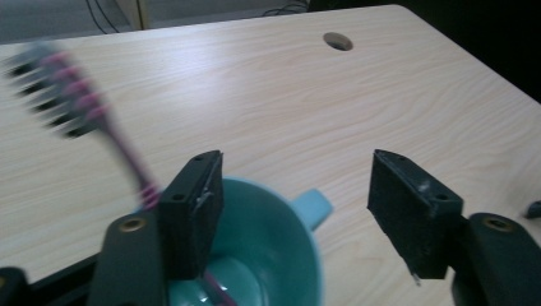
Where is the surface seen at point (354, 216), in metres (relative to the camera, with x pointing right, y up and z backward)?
(0.076, -0.057, -0.248)

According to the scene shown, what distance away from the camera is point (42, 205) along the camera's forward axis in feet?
0.66

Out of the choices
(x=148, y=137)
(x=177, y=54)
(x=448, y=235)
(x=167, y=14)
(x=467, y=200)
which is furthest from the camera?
(x=167, y=14)

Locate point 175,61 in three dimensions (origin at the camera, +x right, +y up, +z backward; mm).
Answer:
(-110, 106, -322)

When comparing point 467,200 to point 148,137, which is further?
point 467,200

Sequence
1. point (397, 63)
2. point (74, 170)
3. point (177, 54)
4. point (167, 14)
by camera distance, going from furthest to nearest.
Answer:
point (167, 14), point (397, 63), point (177, 54), point (74, 170)

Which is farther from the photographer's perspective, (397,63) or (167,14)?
(167,14)

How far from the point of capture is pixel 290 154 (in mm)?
275

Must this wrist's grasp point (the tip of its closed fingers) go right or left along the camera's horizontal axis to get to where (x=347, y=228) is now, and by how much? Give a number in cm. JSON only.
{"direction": "right", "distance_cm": 5.7}

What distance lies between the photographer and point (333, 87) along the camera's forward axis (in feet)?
1.16

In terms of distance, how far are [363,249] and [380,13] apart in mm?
473

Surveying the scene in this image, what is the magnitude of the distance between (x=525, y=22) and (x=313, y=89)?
538mm

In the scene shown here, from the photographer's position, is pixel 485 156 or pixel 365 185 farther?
pixel 485 156

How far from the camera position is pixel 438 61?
457 mm

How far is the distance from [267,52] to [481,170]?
0.983ft

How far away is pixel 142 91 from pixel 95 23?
1295 millimetres

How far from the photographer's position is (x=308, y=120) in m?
0.31

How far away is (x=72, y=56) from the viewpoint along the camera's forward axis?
29.3 cm

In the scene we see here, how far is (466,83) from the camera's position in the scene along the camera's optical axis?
43.6 centimetres

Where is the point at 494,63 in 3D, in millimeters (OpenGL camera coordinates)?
(489, 194, -595)

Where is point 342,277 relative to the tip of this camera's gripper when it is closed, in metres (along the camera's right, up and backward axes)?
(0.046, -0.090, -0.101)

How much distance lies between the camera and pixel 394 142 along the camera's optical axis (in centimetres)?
31.8

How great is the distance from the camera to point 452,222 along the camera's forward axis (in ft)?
0.23

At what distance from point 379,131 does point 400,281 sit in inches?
6.52

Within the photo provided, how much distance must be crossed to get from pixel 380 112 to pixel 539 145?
23.6 cm

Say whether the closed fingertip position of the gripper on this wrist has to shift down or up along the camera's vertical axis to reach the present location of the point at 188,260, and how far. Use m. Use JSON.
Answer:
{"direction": "down", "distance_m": 0.022}

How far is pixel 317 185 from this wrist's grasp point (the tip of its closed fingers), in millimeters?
153
